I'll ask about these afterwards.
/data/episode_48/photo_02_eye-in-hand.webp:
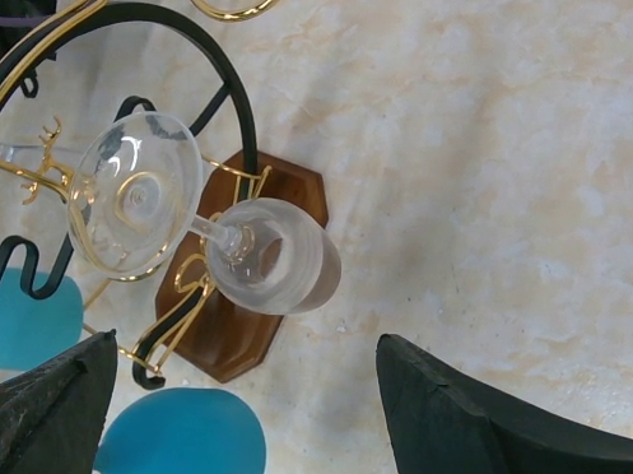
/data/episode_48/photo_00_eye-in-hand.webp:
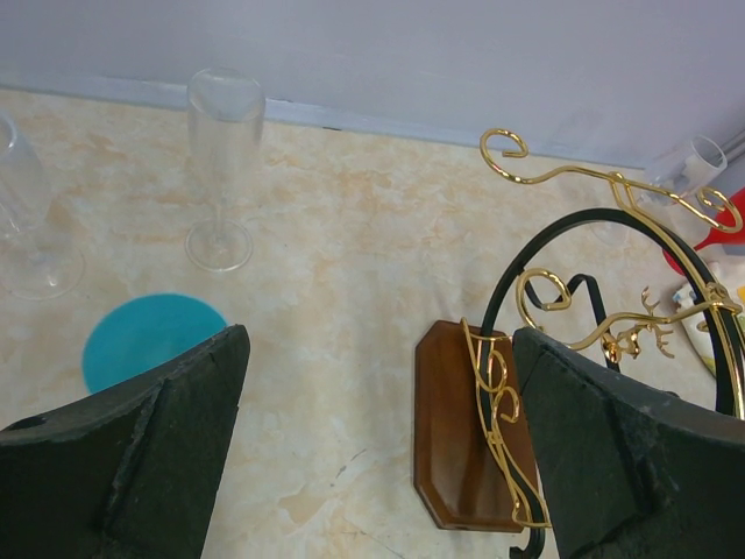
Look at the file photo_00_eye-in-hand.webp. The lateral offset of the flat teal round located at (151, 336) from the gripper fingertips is 15.6 cm left.
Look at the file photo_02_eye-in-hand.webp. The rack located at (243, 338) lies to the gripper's left.
